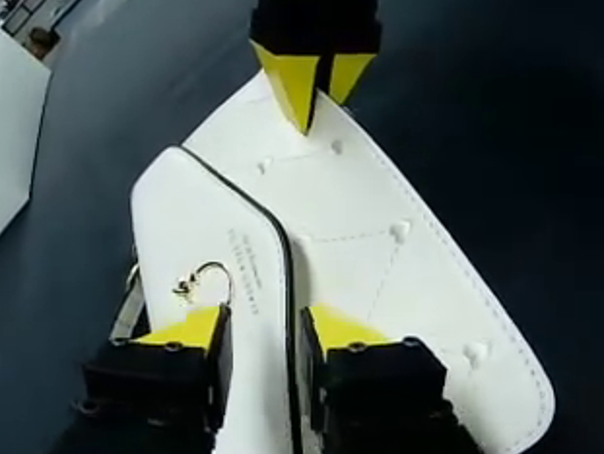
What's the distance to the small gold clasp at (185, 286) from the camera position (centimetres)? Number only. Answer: 17.6
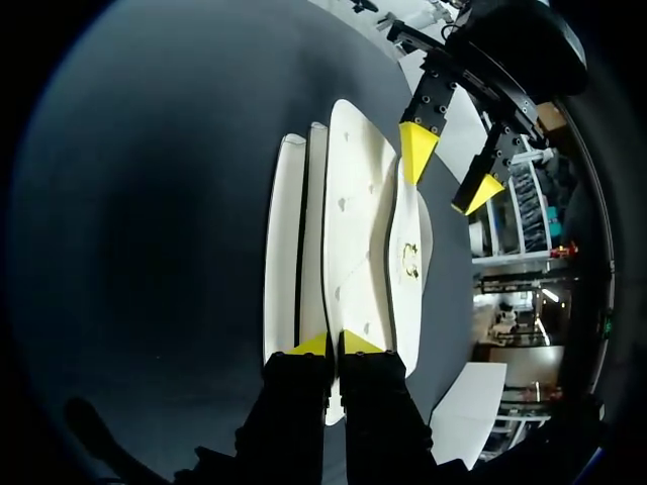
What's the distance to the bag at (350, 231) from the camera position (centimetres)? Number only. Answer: 12.7
